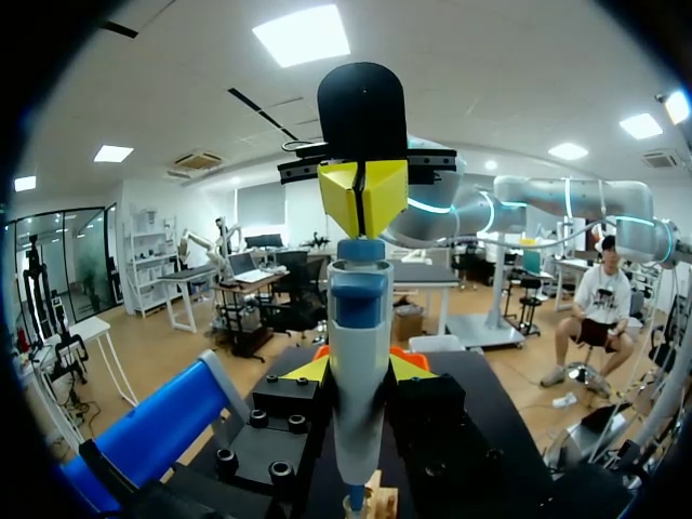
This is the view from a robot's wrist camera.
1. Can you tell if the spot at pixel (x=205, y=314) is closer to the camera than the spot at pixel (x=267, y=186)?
yep
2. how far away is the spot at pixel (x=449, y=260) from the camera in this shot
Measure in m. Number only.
4.75
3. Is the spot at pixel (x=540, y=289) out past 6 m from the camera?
nope
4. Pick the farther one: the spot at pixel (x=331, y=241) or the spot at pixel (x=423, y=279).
spot at pixel (x=331, y=241)
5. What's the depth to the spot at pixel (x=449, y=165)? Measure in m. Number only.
0.15
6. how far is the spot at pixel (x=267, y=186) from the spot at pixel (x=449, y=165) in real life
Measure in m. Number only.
5.99
